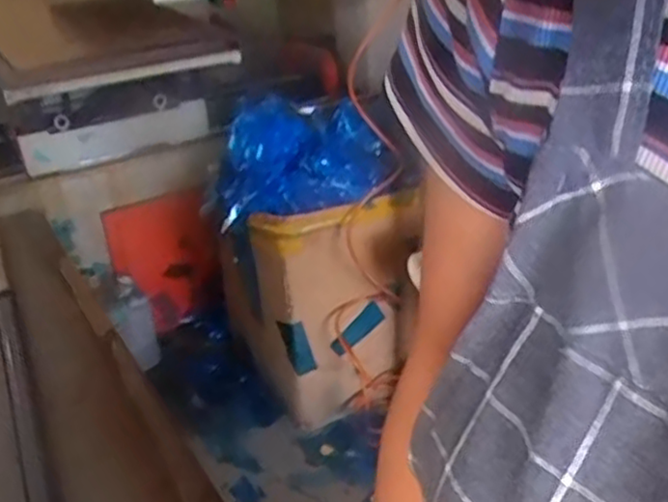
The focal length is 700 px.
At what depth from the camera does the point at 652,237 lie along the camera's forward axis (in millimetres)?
186

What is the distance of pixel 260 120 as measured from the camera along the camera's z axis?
1.475 m

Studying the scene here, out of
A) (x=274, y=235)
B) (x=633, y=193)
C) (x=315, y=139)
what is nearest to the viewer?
(x=633, y=193)

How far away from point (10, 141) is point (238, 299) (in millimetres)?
624

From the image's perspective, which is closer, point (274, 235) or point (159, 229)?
point (274, 235)

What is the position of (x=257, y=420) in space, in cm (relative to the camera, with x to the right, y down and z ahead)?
(-17.6, 38.9, 159.9)

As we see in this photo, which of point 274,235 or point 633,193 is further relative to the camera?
point 274,235

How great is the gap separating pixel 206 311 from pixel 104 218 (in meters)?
0.367

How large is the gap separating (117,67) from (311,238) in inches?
18.16

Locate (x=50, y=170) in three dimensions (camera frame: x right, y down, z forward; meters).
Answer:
(-0.559, -0.159, 1.372)

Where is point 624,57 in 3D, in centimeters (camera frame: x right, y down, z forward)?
(8.0, -5.4, 19.3)

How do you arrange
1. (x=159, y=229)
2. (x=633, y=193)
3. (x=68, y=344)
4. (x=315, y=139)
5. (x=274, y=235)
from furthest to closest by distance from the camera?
(x=159, y=229) > (x=315, y=139) > (x=274, y=235) > (x=68, y=344) > (x=633, y=193)

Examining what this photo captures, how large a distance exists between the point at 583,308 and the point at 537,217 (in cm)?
3.0

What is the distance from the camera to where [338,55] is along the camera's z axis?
224.8cm

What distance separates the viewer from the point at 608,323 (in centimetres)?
19.2

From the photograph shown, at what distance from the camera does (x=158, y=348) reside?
1719mm

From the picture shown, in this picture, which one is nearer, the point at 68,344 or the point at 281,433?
the point at 68,344

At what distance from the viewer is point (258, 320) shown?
1.496 metres

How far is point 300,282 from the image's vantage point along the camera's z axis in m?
1.373

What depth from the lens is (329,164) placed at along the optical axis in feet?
4.611

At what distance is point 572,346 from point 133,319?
5.065 ft

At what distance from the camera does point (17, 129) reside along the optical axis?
1312 mm

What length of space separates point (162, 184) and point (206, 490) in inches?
44.10
